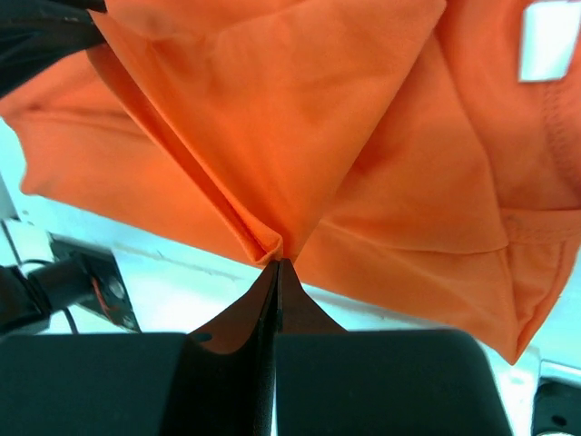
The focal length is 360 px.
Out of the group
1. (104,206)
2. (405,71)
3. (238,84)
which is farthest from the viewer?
(104,206)

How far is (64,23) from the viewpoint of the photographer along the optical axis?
0.157 metres

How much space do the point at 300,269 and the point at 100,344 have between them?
0.210m

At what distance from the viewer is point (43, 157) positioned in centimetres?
41.5

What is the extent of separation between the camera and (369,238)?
0.192 m

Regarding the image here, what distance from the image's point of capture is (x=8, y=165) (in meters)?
0.538

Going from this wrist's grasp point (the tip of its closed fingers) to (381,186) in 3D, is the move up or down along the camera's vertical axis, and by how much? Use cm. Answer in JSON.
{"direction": "up", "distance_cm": 3.7}

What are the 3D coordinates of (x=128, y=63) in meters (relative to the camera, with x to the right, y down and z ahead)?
(-0.083, -0.080, 0.178)

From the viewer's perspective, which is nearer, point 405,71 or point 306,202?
point 405,71

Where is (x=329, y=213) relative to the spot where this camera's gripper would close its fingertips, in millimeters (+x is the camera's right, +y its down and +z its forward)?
(26, -23, 56)

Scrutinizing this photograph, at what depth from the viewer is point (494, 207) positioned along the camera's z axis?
155mm

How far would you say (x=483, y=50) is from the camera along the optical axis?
0.471ft

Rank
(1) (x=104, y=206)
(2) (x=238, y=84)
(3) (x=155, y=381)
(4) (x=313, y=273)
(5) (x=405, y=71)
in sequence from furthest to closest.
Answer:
(1) (x=104, y=206)
(4) (x=313, y=273)
(2) (x=238, y=84)
(5) (x=405, y=71)
(3) (x=155, y=381)

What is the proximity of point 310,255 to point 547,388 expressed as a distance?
0.471 ft

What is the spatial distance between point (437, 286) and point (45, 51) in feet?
0.740

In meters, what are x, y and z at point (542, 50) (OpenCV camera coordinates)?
(0.091, -0.062, 0.128)

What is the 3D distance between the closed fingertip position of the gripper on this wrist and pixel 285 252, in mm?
14

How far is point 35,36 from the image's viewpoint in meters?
0.158

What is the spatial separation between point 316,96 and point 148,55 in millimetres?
102

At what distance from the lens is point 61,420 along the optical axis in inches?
1.16

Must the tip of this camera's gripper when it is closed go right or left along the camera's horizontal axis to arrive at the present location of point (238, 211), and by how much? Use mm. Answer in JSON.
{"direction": "left", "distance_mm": 23}

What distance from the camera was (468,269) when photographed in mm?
168

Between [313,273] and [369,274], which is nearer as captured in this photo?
[369,274]

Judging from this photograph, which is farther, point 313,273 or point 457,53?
point 313,273

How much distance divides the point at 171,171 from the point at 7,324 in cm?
27.0

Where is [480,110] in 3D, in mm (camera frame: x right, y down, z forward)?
(81, -47, 151)

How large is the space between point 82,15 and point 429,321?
0.769 feet
